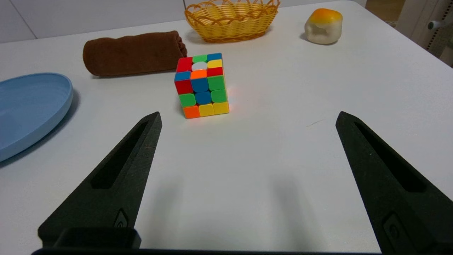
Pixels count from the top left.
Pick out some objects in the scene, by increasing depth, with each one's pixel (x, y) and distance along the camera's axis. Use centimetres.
rubik's cube: [199, 83], 25.9 cm
blue plate: [31, 106], 35.3 cm
brown rolled towel: [152, 52], 35.7 cm
yellow wicker basket: [216, 21], 40.8 cm

